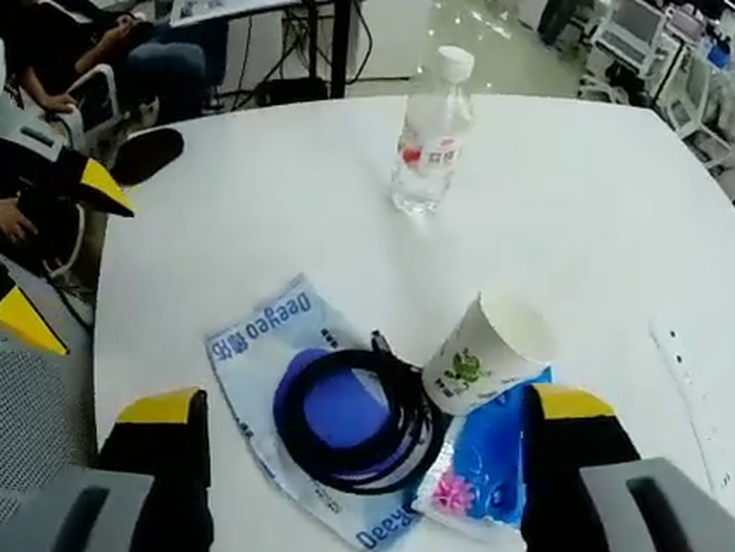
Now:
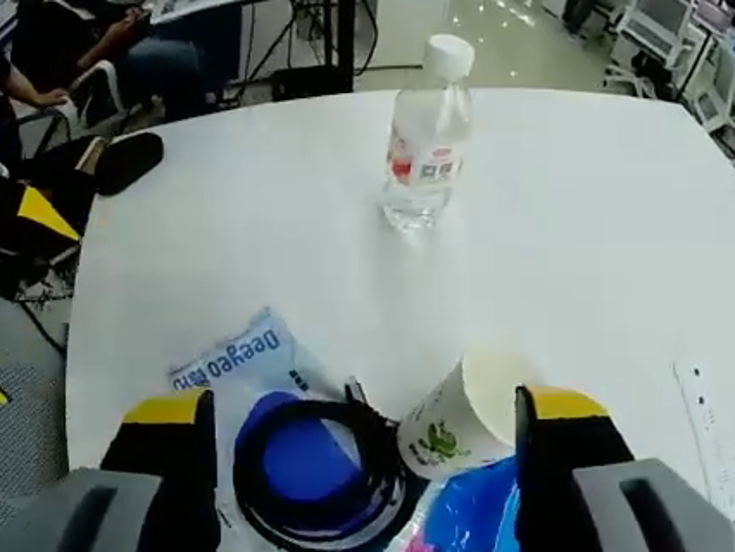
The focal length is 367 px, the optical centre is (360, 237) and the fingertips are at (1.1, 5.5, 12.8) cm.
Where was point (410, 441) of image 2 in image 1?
[436, 376]
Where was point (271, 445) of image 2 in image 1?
[309, 395]
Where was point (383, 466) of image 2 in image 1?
[412, 406]
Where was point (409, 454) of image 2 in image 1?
[436, 389]
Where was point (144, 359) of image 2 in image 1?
[180, 327]
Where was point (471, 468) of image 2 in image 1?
[492, 394]
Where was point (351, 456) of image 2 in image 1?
[380, 401]
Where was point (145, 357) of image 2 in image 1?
[182, 326]
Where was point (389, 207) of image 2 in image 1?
[396, 194]
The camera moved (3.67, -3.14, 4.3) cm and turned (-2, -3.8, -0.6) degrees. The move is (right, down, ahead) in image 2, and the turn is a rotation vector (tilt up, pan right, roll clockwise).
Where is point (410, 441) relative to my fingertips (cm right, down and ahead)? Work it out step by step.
In image 1: (436, 376)
Lens distortion: too large to triangulate
Depth ≈ 18.8 cm
Right of the camera ≈ 2.9 cm
Down from the camera ≈ 11.8 cm
Offset = (right, down, depth) − fingertips = (2.9, 11.8, 18.8) − (1.1, 5.5, 12.8) = (1.8, 6.3, 6.0) cm
Between the fingers? no
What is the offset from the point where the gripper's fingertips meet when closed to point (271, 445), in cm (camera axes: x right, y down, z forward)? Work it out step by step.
In image 1: (309, 395)
Lens distortion: too large to triangulate
Depth ≈ 20.4 cm
Right of the camera ≈ -5.7 cm
Down from the camera ≈ 13.4 cm
Offset = (right, down, depth) − fingertips = (-5.7, 13.4, 20.4) − (1.1, 5.5, 12.8) = (-6.8, 7.9, 7.6) cm
Between the fingers? no
